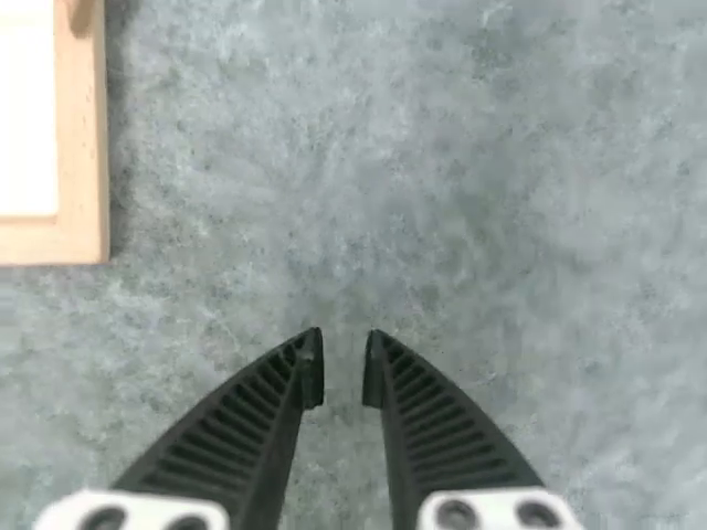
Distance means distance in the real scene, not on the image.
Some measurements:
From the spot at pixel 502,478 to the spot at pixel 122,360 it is 96 millimetres.
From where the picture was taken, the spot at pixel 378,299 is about 137 millimetres away.
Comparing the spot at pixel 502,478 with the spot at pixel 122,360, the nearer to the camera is the spot at pixel 502,478.
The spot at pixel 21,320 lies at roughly 123 millimetres from the camera.
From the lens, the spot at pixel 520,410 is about 145 millimetres away.
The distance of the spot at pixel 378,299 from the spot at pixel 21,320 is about 90 millimetres.
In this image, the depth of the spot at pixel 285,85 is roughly 133 millimetres.
